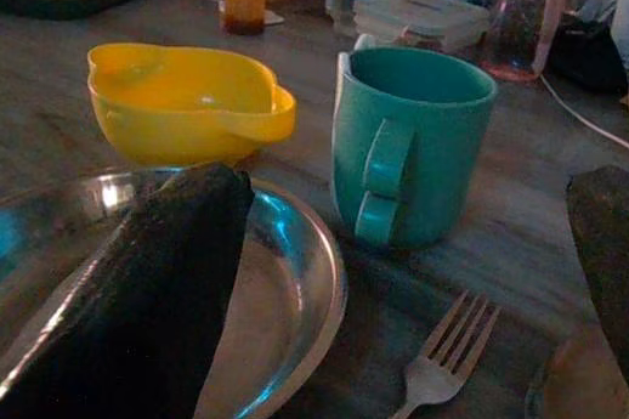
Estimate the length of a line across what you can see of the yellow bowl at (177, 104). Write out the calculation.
True span ≈ 10.4 cm
Endpoints: (92, 104), (295, 104)
Span in the image = 295 - 92 = 203 px
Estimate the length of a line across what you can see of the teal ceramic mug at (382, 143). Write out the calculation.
True span ≈ 6.9 cm
Endpoints: (332, 133), (474, 163)
Span in the image = √((474 - 332)² + (163 - 133)²) = 145 px
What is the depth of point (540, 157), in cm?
37.5
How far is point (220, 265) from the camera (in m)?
0.081
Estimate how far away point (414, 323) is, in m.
0.214
